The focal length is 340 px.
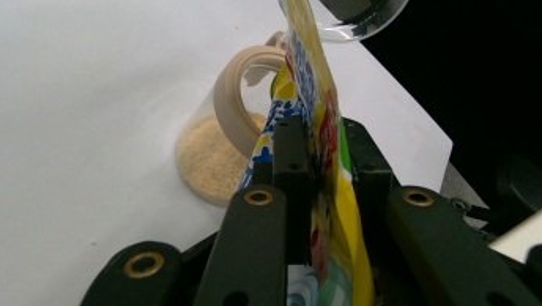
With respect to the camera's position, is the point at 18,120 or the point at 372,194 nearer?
the point at 372,194

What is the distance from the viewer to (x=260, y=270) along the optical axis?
0.056 meters

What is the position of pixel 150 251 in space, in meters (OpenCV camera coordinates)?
(-0.022, 0.018, 0.064)

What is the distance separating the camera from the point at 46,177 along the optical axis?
0.672 ft

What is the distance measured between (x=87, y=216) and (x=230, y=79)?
0.392ft

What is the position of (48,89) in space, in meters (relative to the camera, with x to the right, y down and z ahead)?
(-0.146, -0.042, 0.224)

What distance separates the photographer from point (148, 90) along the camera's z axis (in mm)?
261

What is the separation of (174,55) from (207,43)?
3.9cm

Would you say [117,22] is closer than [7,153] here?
No

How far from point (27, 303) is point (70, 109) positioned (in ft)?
0.380

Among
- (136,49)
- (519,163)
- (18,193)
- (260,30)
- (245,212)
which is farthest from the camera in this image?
(519,163)

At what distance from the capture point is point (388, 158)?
0.379m

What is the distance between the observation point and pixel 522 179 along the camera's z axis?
0.384 m

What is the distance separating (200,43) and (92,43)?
0.294 feet

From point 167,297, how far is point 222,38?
0.300 m

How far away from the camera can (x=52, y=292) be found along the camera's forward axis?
18.6cm

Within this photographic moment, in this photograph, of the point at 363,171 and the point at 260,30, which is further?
the point at 260,30

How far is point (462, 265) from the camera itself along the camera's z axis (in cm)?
5.5

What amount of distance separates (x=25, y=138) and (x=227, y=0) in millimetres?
229

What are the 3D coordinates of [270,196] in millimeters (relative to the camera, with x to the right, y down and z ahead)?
(0, 9, 76)

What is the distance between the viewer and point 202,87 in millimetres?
288

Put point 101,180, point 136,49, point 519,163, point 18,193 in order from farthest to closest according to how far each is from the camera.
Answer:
point 519,163 > point 136,49 > point 101,180 > point 18,193

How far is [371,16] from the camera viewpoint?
0.208 metres
